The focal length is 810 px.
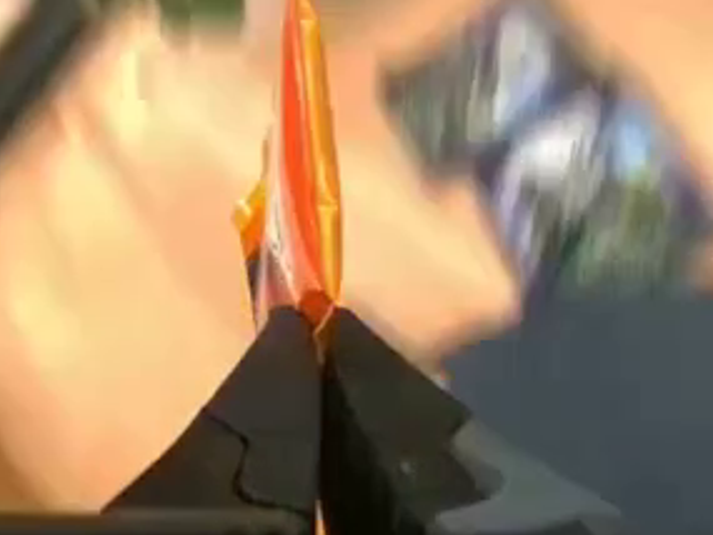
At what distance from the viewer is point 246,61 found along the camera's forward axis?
16.39 inches

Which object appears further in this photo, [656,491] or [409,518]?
[656,491]

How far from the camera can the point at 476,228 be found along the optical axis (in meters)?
0.307

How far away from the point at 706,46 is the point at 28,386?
338 millimetres

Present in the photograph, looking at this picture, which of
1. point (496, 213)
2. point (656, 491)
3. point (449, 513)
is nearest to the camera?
point (449, 513)

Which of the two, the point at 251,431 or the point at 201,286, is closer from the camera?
the point at 251,431

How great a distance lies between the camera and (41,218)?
461 mm

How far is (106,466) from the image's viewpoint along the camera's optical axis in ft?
1.170

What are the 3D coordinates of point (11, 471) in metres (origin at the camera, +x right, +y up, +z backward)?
(-0.171, -0.101, -0.388)

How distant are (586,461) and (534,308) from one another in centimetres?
5.2

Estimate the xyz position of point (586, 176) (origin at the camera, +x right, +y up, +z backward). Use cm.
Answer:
(7.7, 3.2, -29.0)

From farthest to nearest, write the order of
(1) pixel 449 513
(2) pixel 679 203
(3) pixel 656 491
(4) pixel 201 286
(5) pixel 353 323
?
(4) pixel 201 286 → (2) pixel 679 203 → (3) pixel 656 491 → (5) pixel 353 323 → (1) pixel 449 513

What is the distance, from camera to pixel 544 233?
29.1cm

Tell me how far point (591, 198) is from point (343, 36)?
0.512 ft

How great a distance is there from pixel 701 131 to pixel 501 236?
0.071 meters

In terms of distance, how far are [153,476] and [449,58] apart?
30.5cm

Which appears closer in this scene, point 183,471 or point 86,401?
point 183,471

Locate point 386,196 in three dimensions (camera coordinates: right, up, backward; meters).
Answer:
(0.011, 0.029, -0.334)

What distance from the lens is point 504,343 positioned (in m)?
0.283

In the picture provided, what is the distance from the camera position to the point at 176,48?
1.494ft

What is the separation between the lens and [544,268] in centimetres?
28.6

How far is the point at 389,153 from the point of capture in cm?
34.2

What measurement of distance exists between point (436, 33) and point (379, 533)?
30.6 centimetres
